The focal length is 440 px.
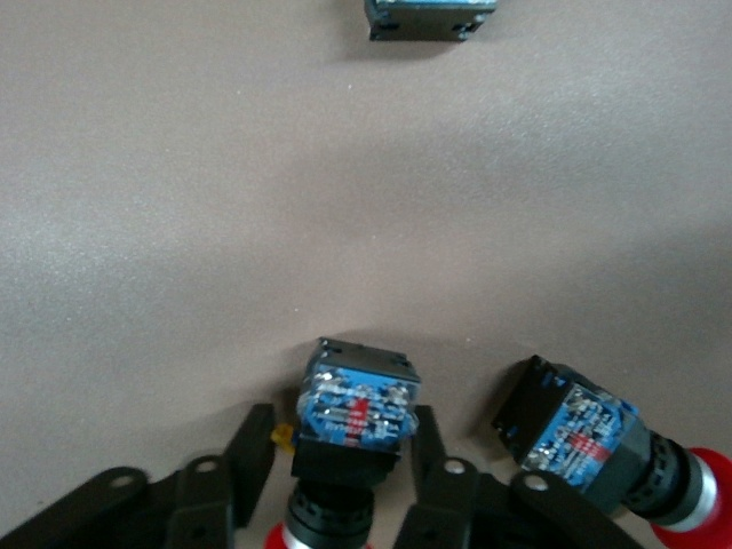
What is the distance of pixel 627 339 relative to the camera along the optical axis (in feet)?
0.548

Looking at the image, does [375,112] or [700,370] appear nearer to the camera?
[375,112]

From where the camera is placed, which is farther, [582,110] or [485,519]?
[582,110]

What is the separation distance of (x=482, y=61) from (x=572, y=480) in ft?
0.461

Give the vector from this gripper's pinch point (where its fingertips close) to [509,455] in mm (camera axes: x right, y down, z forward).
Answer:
(65, 6, 7)

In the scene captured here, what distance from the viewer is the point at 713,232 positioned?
0.163 m

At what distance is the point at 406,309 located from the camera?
0.158 metres

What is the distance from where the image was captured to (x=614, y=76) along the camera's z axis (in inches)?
5.96

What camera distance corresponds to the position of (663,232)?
0.162m

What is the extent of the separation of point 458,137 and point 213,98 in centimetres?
8.2

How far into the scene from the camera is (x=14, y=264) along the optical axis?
5.73 inches

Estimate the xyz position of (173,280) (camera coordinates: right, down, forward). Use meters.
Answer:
(-0.067, 0.000, 0.150)

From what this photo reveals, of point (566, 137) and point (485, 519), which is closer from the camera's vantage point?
point (485, 519)

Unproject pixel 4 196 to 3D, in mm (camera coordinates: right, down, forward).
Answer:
(-118, -27, 142)

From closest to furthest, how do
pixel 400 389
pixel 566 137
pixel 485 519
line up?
pixel 485 519
pixel 400 389
pixel 566 137

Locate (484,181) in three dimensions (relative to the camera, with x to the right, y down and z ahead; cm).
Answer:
(4.0, -3.4, 15.3)

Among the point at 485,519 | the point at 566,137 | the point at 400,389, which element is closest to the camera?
the point at 485,519

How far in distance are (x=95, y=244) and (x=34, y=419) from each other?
0.219 ft

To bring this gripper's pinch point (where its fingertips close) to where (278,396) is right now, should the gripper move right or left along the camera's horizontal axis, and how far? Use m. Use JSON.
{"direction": "left", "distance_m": 0.023}

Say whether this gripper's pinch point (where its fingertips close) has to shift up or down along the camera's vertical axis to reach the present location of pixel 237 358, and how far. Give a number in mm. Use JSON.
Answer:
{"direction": "up", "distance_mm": 34}

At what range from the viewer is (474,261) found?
158 mm

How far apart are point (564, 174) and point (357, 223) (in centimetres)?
7.5

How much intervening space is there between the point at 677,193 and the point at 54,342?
0.227 metres

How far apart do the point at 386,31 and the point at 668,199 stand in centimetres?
11.6

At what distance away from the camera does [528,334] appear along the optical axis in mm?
164

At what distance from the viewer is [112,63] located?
0.454ft

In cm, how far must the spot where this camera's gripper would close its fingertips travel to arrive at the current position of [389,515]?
3.5
